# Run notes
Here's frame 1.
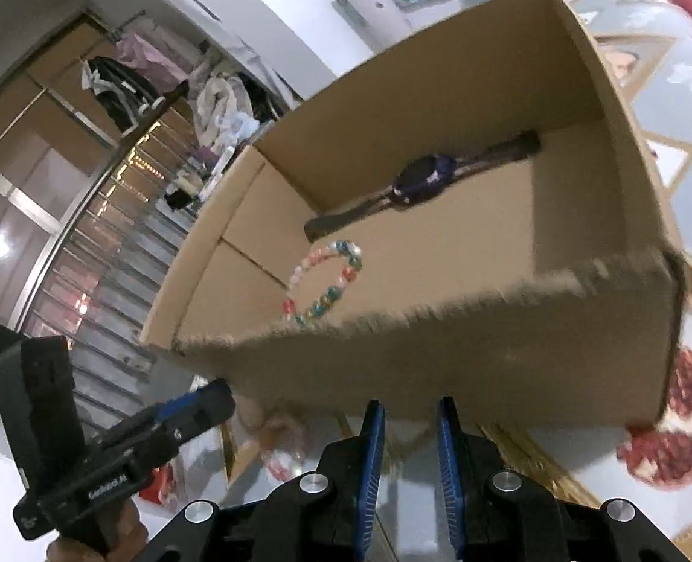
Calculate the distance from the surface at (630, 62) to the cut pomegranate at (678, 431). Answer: That's roughly 24.1 cm.
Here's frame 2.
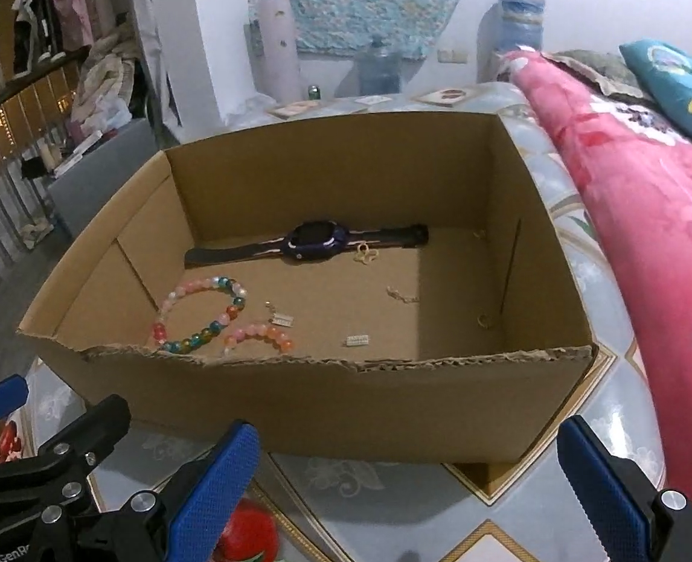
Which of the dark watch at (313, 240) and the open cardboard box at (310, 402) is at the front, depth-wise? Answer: The closer one is the open cardboard box.
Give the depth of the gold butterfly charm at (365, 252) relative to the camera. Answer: About 29.2 cm from the camera.
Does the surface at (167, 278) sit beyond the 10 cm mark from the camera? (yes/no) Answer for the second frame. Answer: Yes
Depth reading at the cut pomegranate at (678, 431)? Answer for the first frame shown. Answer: It's roughly 7.8 cm from the lens.
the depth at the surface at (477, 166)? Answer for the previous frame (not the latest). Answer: 25.3 cm from the camera.
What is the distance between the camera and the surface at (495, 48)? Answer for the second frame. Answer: Close to 163.5 cm.
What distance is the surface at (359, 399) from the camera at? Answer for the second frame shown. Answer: 11.8 cm.
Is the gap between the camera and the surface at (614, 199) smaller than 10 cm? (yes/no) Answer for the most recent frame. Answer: No
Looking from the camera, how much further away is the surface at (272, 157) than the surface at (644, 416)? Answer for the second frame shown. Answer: by 14.0 cm
